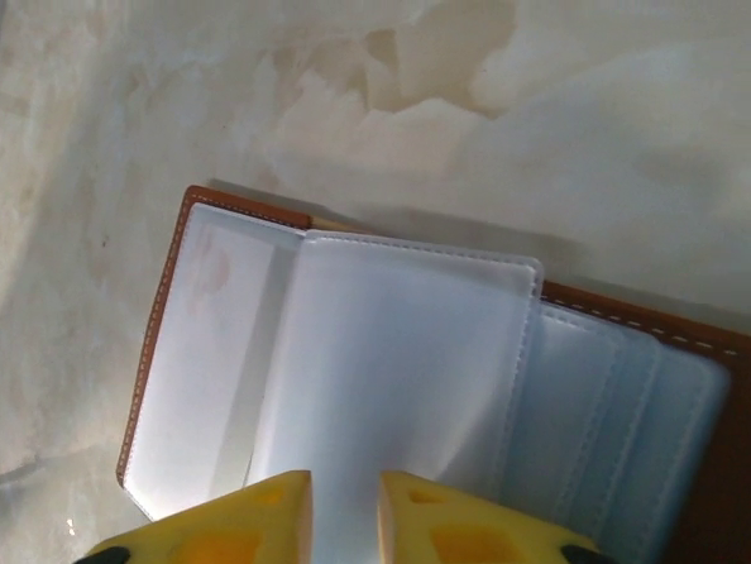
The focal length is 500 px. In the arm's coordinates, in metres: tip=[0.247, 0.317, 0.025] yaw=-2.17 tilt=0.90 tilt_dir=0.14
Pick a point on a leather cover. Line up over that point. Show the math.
Leather cover: at (707, 557)
Where the gripper would land: (374, 490)
Error right in the picture: about 0.054 m
Error up in the picture: about -0.004 m
Picture right, in the arm's axes = (cos(yaw), sin(yaw)) = (cos(-2.17), sin(-2.17)) = (-0.564, -0.826)
Picture up, in the arm's axes = (-sin(yaw), cos(yaw)) = (0.826, -0.564)
Move = error right * picture right + error up * picture up = 0.054 * (-0.564, -0.826) + (-0.004) * (0.826, -0.564) = (-0.034, -0.042) m
Target = tip + move = (0.247, 0.317) + (-0.034, -0.042) = (0.213, 0.275) m
Distance to move = sqrt((-0.034)^2 + (-0.042)^2) = 0.054 m
Lined up already (within 0.02 m)? 0.054 >= 0.02, so no
